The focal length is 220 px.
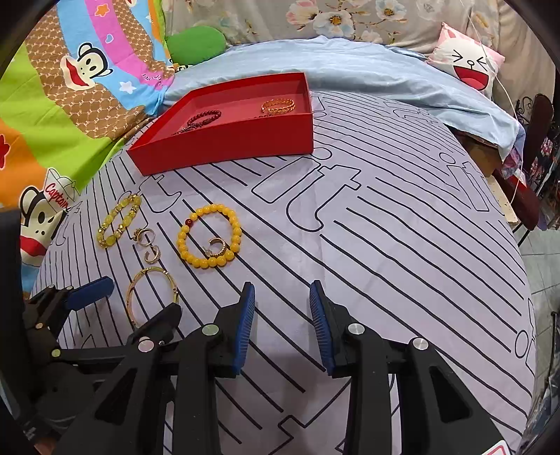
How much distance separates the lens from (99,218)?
0.227m

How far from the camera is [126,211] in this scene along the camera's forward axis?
0.738ft

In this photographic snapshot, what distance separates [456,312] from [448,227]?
80 millimetres

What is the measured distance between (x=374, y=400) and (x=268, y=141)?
234 millimetres

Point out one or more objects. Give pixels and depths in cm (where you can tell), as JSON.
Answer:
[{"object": "blue sheet", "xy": [350, 70], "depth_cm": 40.2}, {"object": "cat-face pillow", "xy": [469, 65]}]

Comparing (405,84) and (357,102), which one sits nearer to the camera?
(357,102)

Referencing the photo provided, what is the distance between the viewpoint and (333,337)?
0.248 ft

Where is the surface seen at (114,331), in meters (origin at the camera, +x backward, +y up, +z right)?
(-0.135, -0.085, -0.147)

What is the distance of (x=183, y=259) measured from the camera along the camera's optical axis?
0.567 ft

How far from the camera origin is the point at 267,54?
61.2 cm

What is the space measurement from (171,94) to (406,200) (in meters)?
0.646

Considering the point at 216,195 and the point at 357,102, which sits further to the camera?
the point at 357,102

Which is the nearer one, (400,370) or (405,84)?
(400,370)

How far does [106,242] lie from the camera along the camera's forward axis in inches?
7.62

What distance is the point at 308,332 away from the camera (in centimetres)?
12.9

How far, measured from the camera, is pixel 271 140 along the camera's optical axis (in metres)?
0.220

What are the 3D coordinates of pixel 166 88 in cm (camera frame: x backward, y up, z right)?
(-47.9, 45.0, -35.1)

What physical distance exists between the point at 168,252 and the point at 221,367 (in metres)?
0.144
